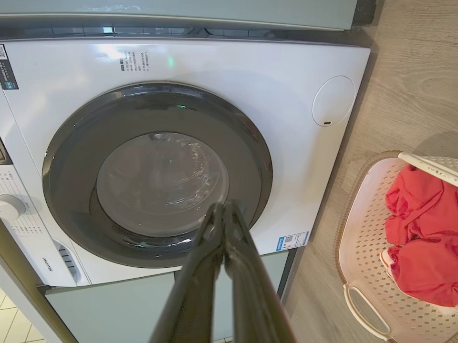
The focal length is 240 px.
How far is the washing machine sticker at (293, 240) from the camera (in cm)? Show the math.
Physical size ≈ 10.3 cm
Opposite edges: (278, 244), (307, 238)
Size in pixels = √((307 − 278)² + (244 − 238)²) = 30 px
Distance = focal length × physical size ÷ size in pixels = 240 × 10.3 ÷ 30 = 82.4 cm
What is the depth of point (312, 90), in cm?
51.4
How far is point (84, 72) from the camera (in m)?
0.407
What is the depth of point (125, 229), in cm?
59.6
